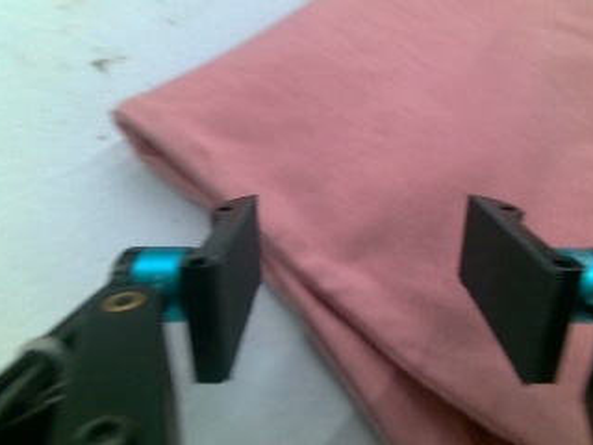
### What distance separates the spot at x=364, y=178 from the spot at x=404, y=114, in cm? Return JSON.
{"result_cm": 4.2}

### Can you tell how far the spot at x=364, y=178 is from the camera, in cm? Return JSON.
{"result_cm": 14.4}

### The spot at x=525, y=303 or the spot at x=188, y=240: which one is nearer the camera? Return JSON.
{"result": "spot at x=525, y=303"}

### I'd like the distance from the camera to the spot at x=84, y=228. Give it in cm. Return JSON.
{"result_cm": 13.9}

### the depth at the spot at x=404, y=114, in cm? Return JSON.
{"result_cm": 16.6}

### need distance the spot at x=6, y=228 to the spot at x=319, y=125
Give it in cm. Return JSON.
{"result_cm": 11.4}

